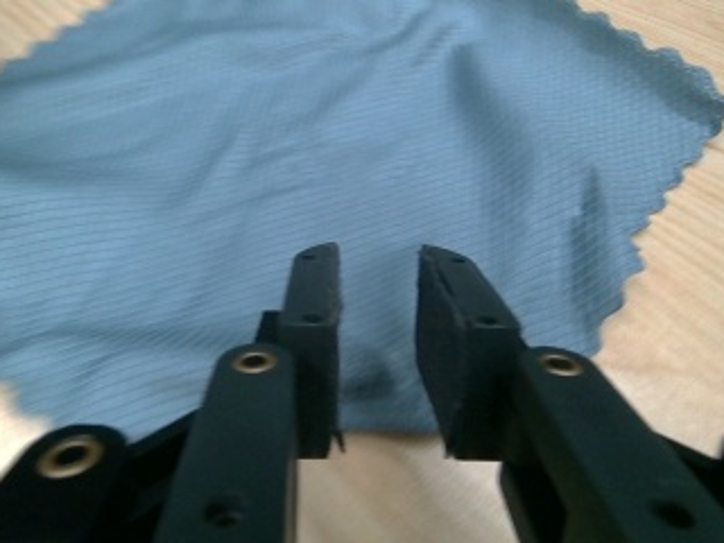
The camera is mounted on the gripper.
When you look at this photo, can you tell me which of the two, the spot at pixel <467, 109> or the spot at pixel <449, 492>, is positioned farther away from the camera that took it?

The spot at pixel <467, 109>, I'd say.

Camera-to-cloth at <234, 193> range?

Close to 16.3cm.

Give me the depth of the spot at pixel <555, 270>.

It's about 15.3cm away.

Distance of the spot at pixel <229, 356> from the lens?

Approximately 7.1cm.

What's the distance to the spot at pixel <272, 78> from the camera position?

Roughly 19.2cm.

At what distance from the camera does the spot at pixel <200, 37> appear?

Approximately 20.4cm.

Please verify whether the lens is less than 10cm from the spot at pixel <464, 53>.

No.

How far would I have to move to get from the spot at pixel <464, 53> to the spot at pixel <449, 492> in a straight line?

Roughly 16.7cm in a straight line.

